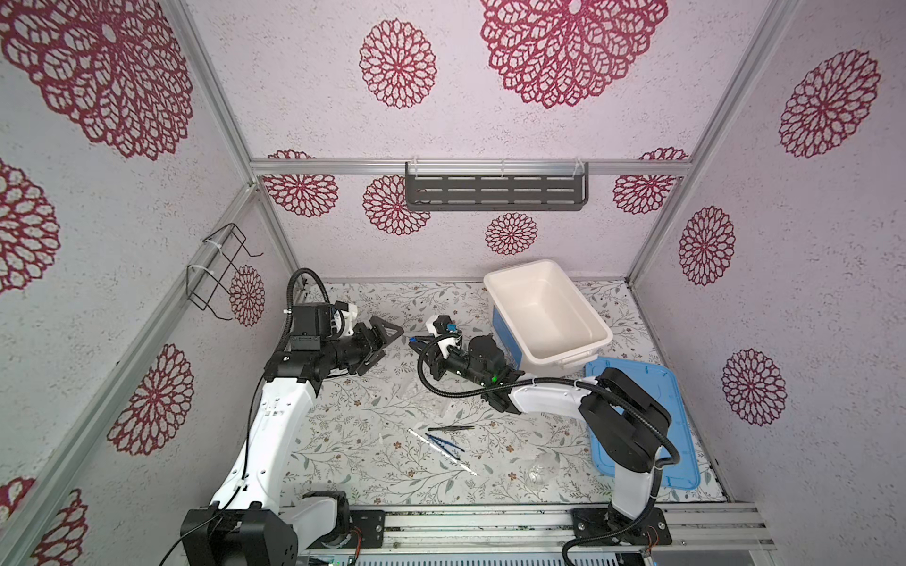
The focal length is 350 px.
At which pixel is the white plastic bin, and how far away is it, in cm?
(547, 326), 111.7 cm
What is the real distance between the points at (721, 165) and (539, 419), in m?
0.790
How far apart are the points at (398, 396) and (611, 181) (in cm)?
85.5
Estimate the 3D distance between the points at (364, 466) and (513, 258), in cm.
80.4
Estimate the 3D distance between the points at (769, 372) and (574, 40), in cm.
82.7
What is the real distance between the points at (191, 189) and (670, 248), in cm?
128.7
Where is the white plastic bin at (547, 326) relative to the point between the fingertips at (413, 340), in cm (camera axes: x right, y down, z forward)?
39.5, -2.1, 29.5
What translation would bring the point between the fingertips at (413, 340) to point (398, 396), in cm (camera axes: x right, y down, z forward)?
-5.6, 16.4, 13.7
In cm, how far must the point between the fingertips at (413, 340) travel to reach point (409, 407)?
22.1
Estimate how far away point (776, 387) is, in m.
0.737
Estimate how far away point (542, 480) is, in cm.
82.2
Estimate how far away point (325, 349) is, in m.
0.626
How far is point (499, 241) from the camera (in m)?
1.179
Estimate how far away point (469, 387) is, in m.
0.981
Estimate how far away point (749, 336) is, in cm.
80.2
